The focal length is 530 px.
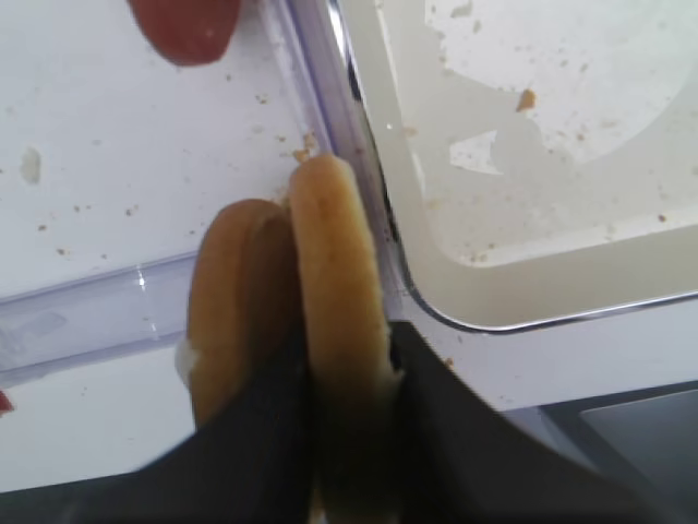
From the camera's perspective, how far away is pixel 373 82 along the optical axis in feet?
0.517

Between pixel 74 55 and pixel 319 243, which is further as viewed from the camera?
pixel 74 55

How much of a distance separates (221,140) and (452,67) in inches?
2.97

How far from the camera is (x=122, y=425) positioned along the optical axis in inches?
9.12

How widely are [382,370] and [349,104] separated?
0.098m

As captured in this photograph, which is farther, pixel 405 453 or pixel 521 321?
pixel 521 321

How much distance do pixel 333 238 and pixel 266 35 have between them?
0.091 m

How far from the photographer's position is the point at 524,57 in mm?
155

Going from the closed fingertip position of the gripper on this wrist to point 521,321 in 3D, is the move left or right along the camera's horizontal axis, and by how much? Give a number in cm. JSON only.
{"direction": "right", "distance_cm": 5.3}

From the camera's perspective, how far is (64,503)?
257 millimetres

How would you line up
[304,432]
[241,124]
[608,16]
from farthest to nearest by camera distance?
[241,124] → [608,16] → [304,432]

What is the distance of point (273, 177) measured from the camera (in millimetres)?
178

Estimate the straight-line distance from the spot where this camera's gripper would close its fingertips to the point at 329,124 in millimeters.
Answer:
80

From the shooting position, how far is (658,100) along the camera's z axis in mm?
159

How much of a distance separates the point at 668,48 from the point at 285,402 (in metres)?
0.145

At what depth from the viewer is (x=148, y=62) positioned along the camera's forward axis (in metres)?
0.163

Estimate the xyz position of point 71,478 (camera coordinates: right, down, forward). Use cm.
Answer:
(-12.9, 11.1, 24.9)

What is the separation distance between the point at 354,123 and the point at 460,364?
4.08 inches

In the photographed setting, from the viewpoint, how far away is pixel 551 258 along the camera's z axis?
182 millimetres

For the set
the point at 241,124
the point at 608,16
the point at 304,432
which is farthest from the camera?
the point at 241,124

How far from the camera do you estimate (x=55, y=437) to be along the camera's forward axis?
9.32 inches

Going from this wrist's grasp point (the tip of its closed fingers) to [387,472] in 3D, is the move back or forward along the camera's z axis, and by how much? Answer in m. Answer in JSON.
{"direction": "back", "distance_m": 0.027}

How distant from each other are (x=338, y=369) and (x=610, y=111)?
0.122m

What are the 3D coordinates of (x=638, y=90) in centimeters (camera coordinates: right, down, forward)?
(8.4, -4.3, 15.8)

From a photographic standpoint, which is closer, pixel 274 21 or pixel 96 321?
pixel 274 21

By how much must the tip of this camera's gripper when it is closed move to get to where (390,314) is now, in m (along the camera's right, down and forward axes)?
(0.014, 0.001, 0.078)

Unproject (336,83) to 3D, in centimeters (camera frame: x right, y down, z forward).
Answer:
(-0.4, -4.7, 16.3)
